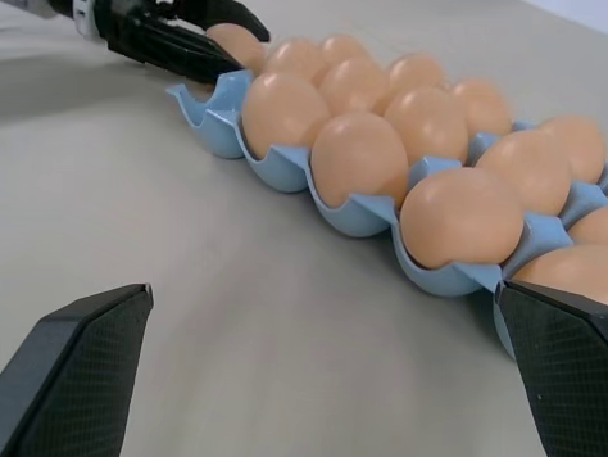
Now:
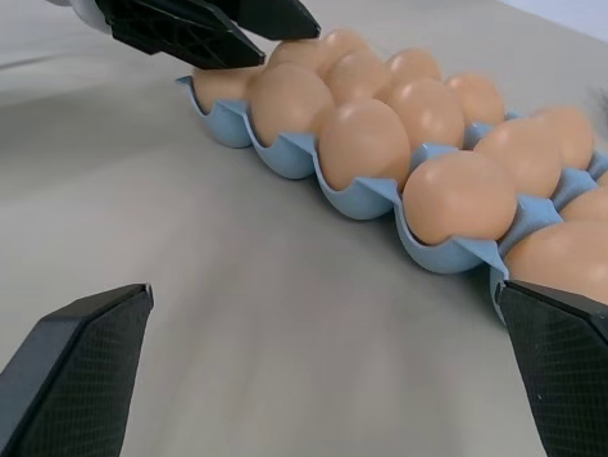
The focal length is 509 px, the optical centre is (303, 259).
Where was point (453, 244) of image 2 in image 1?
[453, 269]
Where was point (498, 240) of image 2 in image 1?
[501, 264]
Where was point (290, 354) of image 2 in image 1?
[270, 387]
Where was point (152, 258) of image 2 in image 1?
[132, 279]
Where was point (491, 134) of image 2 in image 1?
[496, 147]
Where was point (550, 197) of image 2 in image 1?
[559, 214]
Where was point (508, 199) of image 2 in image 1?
[513, 219]
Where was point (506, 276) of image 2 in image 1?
hidden
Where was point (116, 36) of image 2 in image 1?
[111, 48]
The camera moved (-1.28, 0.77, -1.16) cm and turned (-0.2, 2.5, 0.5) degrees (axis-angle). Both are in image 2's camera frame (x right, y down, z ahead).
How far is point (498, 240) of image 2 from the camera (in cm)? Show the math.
Same point in image 1: (501, 264)
Lens distortion: small
With the camera's turn undone = (501, 264) rotated by (0.2, -2.5, -0.5) degrees = (476, 261)
Parallax in x = 476 - 498 = -22 px
Pixels from centre = 476 - 303 = 173 px
Depth = (focal length * move right - pixels from centre * move ahead) / parallax = (509 * (-1.28) - 173 * (-1.16)) / (-22) = (-651.52 - (-200.68)) / (-22) = -450.84 / (-22) = 20.5 cm
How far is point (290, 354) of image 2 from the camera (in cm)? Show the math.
Same point in image 1: (270, 387)
Lens distortion: small
With the camera's turn undone = (270, 387) rotated by (0.2, -2.5, -0.5) degrees = (249, 386)
Parallax in x = 249 - 290 = -41 px
Pixels from centre = 249 - 303 = -54 px
Depth = (focal length * move right - pixels from centre * move ahead) / parallax = (509 * (-1.28) - (-54) * (-1.16)) / (-41) = (-651.52 - 62.64) / (-41) = -714.16 / (-41) = 17.4 cm
